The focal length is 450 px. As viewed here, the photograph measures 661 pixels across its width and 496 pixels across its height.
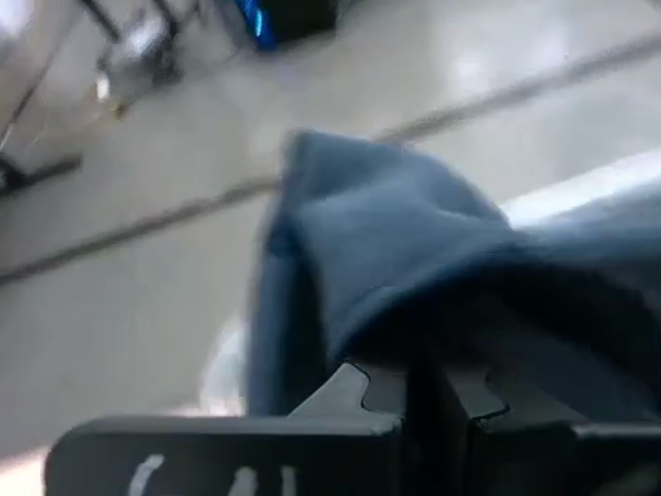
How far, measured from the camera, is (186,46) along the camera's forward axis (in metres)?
3.033

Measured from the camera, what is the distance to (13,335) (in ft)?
6.341

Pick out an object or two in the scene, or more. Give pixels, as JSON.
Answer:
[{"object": "dark hat", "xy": [481, 291]}]

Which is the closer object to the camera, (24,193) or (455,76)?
(455,76)

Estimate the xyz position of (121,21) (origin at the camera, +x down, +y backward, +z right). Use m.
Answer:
(-1.545, -3.179, -1.412)

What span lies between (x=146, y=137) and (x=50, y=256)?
2.664 ft

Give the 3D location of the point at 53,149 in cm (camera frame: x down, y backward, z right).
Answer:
(-58.0, -278.1, -162.5)

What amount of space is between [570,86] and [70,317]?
2.192 metres

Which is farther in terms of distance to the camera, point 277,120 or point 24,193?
point 24,193

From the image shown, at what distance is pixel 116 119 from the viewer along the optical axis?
9.269 feet

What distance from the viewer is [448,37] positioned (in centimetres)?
218.8

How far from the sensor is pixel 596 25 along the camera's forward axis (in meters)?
1.842

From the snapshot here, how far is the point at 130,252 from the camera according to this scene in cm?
198.9

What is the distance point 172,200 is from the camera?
2.112 meters

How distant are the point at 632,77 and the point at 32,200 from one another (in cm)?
295.4

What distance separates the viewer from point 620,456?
0.033m

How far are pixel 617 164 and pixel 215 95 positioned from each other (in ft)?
6.838

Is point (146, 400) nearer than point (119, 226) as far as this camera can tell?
Yes
